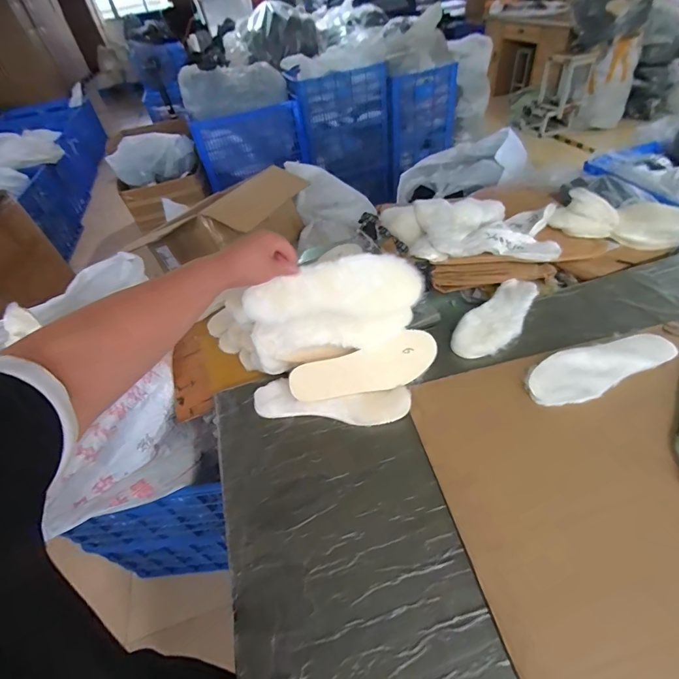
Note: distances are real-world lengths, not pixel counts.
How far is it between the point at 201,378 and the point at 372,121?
223.4 centimetres

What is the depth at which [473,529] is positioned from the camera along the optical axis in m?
0.510

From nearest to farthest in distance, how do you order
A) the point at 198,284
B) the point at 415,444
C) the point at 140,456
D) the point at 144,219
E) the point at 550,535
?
the point at 198,284
the point at 550,535
the point at 415,444
the point at 140,456
the point at 144,219

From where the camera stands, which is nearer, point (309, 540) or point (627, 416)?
point (309, 540)

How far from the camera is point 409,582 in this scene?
1.567ft

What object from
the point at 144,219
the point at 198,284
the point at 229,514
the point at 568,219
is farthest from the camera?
the point at 144,219

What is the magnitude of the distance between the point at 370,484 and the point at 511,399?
274 millimetres

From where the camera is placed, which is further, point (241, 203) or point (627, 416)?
point (241, 203)

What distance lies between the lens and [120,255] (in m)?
0.861

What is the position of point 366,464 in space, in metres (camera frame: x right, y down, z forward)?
(0.043, 0.198, 0.590)

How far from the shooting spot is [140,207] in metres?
2.179

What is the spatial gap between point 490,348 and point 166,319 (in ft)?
1.845

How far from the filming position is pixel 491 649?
0.425m

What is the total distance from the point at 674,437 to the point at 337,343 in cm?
52.3

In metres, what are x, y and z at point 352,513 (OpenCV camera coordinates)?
(0.020, 0.254, 0.542)

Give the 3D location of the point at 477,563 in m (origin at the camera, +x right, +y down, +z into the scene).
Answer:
(0.179, 0.290, 0.483)

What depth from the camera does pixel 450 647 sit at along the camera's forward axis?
0.429 meters

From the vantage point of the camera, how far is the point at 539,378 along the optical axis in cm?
63.7

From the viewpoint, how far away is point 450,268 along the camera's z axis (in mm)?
821

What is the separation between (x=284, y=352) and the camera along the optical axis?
65.4cm

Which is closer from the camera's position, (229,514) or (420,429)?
(229,514)

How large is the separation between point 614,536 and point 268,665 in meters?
0.447

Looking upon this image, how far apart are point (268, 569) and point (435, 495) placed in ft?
0.831
